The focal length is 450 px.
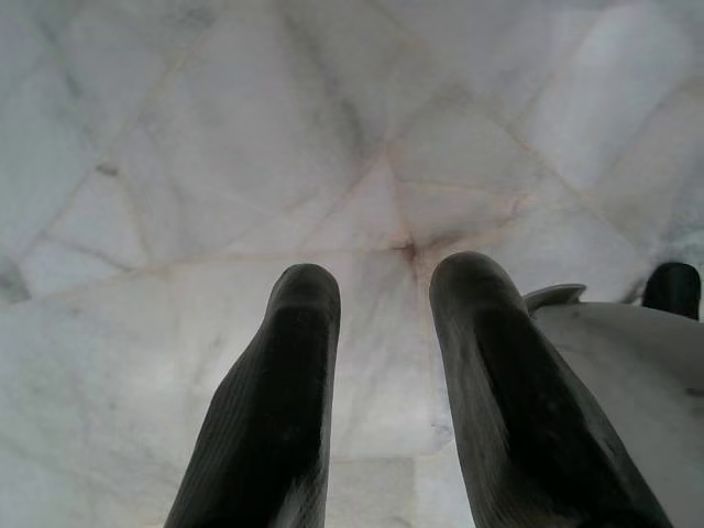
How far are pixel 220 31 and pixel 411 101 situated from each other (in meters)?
0.296

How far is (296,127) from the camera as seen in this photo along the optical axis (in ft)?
2.121

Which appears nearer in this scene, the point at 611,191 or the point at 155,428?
the point at 611,191

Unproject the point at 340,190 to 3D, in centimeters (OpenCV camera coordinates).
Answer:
(-2.1, -10.4, 64.8)

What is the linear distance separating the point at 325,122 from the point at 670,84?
48.7 cm

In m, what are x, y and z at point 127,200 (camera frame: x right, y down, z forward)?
(-0.341, -0.093, 0.668)

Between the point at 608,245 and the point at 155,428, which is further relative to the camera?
the point at 155,428

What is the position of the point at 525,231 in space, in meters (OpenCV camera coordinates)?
(0.244, -0.045, 0.640)

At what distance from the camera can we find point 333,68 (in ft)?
2.104

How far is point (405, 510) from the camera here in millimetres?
685

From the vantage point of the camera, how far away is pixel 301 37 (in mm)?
642

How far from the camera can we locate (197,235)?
666mm

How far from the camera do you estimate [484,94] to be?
633 millimetres

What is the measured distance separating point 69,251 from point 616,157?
2.680 feet

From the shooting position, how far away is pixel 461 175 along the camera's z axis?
0.639m

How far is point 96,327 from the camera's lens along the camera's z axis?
2.261ft

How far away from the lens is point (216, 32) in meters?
0.646

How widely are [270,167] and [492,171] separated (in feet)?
1.049

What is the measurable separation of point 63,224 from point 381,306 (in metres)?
0.496

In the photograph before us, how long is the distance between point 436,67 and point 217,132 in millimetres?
329
